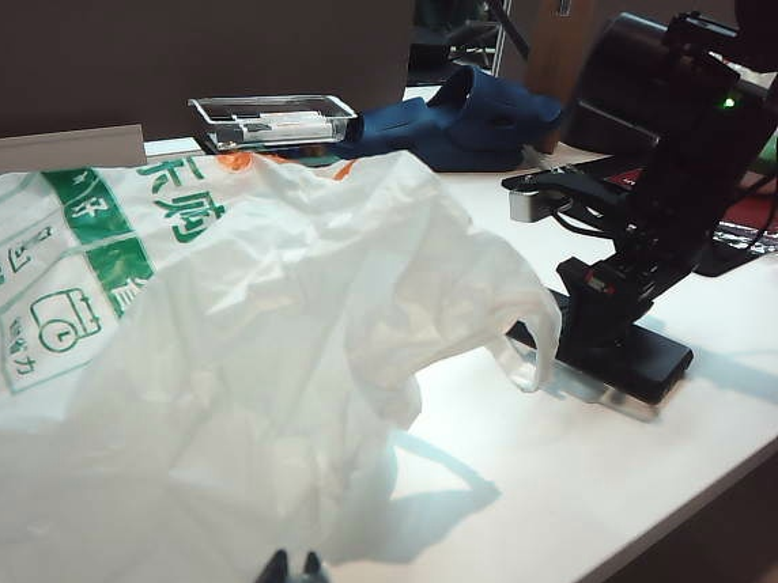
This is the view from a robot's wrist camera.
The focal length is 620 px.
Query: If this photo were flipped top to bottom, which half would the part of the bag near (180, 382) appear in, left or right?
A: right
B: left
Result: B
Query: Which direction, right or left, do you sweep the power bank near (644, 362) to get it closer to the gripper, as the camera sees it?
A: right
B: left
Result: B
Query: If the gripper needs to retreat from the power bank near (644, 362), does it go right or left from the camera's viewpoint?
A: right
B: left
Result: B
